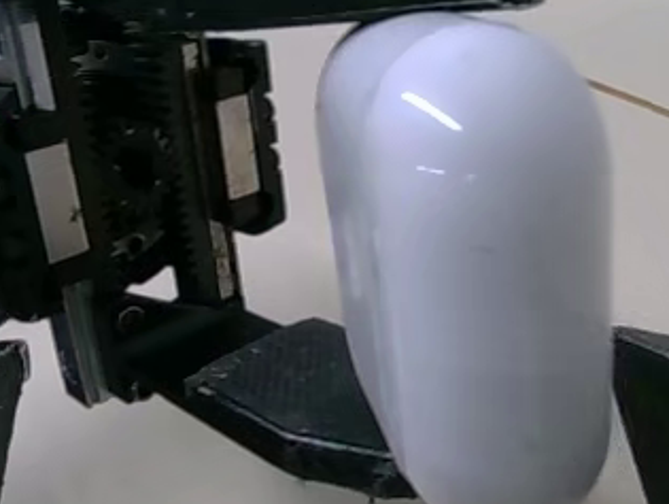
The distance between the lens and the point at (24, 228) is 5 in.
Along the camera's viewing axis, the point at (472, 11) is 3 in out.
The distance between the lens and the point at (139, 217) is 6 in.
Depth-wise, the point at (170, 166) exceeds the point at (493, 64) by 3 in.
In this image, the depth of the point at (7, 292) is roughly 5 in.
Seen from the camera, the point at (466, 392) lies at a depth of 3 in.
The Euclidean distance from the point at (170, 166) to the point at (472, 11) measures 3 in.
